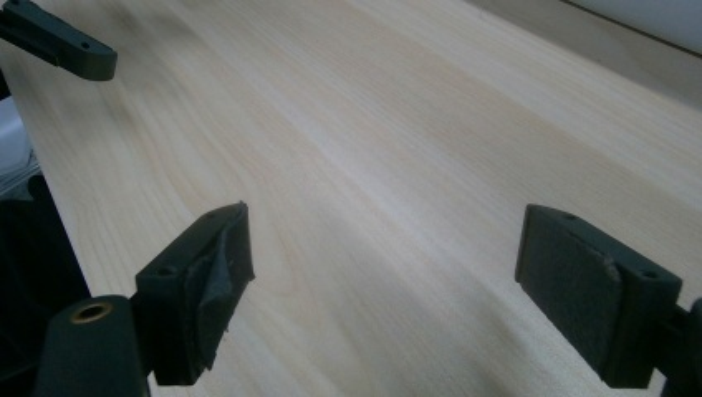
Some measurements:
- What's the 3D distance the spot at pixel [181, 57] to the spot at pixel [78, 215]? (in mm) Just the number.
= 107
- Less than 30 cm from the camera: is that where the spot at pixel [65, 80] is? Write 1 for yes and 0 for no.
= 1
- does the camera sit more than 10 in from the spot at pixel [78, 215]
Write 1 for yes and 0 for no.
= 0
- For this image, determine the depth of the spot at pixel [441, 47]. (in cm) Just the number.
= 18.7
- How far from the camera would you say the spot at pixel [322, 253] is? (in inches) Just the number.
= 5.5
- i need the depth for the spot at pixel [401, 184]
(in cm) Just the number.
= 15.1
